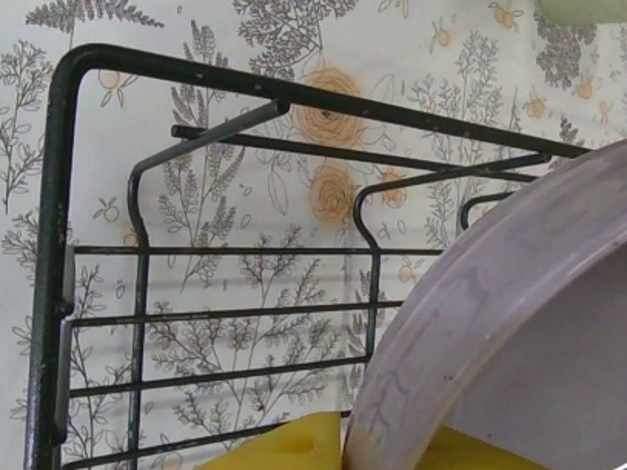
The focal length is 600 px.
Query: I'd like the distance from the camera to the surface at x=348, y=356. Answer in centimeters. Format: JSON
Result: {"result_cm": 31.1}
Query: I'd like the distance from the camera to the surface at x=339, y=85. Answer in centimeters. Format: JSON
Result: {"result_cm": 29.1}
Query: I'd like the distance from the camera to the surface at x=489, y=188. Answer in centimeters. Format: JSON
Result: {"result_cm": 36.0}
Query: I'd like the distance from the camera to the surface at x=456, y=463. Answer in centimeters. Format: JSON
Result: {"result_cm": 7.4}
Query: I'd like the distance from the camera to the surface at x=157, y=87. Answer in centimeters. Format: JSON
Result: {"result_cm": 24.3}
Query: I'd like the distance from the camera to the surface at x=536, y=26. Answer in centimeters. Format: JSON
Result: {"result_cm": 37.3}
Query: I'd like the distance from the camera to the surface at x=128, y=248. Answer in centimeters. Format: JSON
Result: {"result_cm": 24.1}
